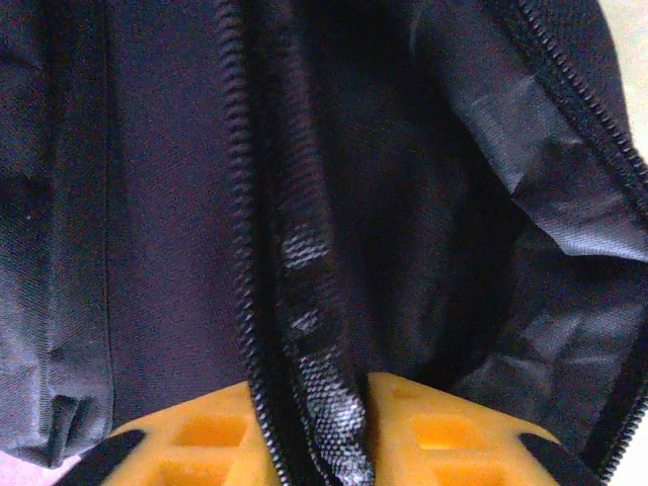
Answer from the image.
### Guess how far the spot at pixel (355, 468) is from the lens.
approx. 64 mm

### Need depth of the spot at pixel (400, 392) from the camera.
approx. 79 mm

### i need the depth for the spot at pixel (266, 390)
approx. 61 mm

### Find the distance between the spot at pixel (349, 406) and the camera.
approx. 63 mm

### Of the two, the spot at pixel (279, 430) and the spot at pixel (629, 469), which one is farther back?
the spot at pixel (629, 469)

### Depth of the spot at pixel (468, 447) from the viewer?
approx. 67 mm

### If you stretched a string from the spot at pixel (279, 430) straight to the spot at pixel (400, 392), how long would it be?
approx. 27 mm

